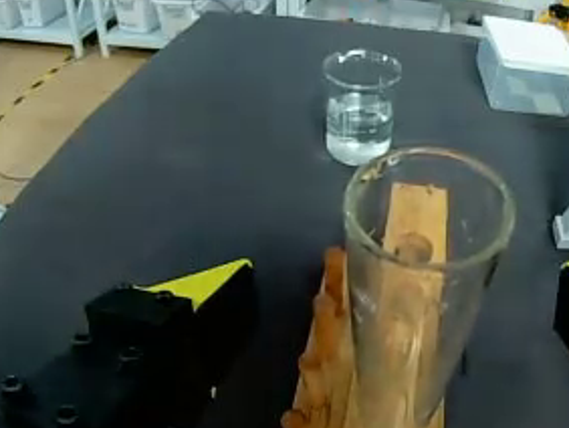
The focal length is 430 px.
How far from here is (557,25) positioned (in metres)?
1.290

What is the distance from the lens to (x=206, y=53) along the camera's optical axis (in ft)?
1.753

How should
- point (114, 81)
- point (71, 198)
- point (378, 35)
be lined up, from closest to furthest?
point (71, 198) → point (378, 35) → point (114, 81)

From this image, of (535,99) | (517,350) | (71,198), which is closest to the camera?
(517,350)

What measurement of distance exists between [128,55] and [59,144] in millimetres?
806

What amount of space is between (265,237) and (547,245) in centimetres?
21.5

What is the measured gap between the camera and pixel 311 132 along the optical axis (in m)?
0.403

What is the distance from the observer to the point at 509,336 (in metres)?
0.238

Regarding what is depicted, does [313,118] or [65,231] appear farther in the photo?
[313,118]

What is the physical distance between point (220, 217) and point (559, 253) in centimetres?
26.2

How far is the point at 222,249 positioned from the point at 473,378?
0.622ft

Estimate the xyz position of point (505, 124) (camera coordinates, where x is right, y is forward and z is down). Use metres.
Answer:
(0.228, 0.392, -0.090)

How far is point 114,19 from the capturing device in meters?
2.321

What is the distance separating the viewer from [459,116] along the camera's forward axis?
16.01 inches

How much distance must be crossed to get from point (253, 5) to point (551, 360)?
2.007 meters

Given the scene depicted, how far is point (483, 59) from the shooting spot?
1.479 feet

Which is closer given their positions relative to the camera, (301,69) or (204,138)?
(204,138)

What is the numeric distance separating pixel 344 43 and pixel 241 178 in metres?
0.290

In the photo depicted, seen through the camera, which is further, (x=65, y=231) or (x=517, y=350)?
(x=65, y=231)

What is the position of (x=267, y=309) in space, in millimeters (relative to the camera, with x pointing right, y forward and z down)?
(-13, 276, 63)

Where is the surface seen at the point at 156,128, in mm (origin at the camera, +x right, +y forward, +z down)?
(-135, 422, -80)

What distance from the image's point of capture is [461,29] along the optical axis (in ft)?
5.667

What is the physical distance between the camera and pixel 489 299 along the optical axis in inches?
10.27
